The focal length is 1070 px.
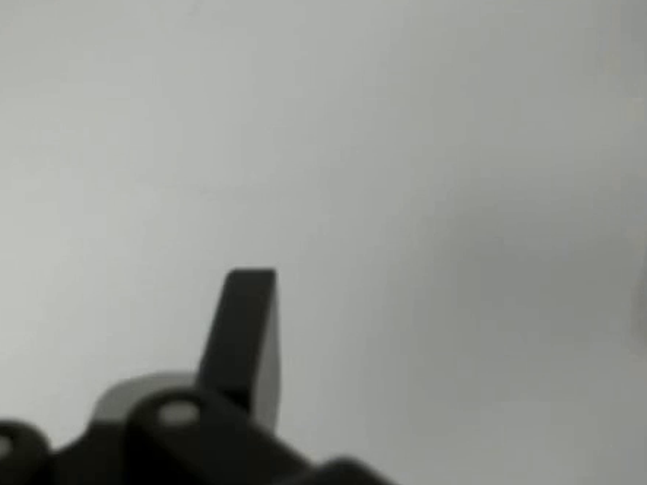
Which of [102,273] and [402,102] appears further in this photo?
[102,273]

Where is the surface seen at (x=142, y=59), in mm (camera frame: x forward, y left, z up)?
(265, 45, 46)

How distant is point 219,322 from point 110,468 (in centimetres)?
2.9

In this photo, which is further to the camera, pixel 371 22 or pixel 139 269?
pixel 139 269

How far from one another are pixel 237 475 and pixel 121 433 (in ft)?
0.05

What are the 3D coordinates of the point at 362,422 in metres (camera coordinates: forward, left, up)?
(0.286, -0.011, -0.048)

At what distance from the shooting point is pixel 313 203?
26.8cm

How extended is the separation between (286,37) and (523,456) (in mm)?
123

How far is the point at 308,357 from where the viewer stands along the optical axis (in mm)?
283

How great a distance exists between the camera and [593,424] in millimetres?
272

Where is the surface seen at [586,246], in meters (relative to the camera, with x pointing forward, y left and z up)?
(0.257, -0.064, -0.001)

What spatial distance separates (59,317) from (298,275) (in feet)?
0.22

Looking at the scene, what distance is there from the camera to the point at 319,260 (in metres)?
0.27

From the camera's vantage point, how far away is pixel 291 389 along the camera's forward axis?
0.29 m

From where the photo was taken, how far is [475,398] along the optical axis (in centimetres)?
27.7

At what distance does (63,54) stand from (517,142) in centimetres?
11.5

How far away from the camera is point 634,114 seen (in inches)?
9.64

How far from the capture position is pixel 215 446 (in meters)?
0.11

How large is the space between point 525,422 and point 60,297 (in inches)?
5.01

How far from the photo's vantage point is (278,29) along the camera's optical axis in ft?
0.84

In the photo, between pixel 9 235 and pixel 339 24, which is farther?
pixel 9 235
